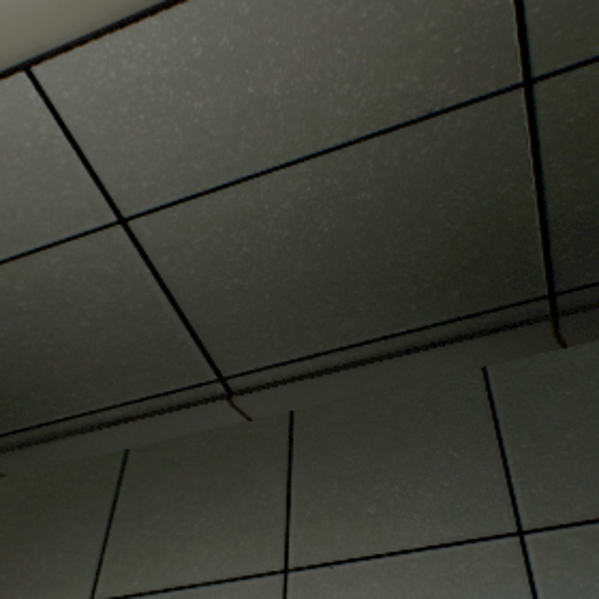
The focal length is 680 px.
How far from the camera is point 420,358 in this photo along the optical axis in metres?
1.66

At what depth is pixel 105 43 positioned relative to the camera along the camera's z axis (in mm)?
1257

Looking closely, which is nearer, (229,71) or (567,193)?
(229,71)

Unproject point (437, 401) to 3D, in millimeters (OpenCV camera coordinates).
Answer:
(334, 255, 1642)

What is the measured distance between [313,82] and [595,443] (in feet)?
2.97

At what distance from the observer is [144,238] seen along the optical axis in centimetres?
149

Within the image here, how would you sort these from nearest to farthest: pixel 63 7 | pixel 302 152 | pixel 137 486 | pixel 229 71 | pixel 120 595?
pixel 63 7 → pixel 229 71 → pixel 302 152 → pixel 120 595 → pixel 137 486

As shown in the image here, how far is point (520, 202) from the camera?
4.67 ft

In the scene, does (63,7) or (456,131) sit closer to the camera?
(63,7)

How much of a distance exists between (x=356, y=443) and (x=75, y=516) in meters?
0.79

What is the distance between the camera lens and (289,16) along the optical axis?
122cm

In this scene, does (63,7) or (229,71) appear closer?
(63,7)

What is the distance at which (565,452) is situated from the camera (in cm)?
141

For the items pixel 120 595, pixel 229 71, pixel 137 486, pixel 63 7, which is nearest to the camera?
pixel 63 7

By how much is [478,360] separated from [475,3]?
783 mm

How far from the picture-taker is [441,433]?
5.13ft

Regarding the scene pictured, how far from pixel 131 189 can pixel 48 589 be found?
3.27 feet

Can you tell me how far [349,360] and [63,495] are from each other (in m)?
0.90

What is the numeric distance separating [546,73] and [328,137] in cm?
39

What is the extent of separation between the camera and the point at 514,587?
1222mm

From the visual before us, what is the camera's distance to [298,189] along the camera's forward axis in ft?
4.64

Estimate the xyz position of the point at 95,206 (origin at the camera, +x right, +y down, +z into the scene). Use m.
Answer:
(-0.42, -0.18, 1.45)

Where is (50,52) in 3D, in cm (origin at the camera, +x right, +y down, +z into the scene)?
(-41, -39, 122)
